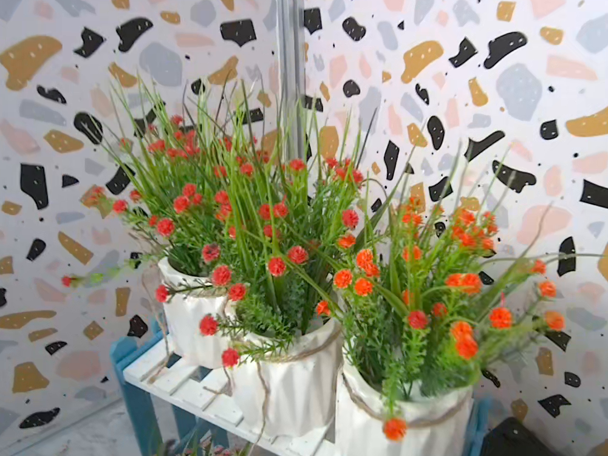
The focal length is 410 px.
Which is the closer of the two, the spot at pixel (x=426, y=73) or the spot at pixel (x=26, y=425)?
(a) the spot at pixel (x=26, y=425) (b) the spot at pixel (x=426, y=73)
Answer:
b
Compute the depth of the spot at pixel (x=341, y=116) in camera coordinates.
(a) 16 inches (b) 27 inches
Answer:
b
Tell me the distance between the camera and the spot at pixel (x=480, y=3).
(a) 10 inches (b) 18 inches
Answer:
b
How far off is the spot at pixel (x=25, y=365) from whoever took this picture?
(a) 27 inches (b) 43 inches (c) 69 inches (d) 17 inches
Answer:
a
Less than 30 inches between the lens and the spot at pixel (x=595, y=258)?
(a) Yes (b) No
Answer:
a
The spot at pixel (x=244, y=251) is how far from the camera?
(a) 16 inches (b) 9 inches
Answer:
b
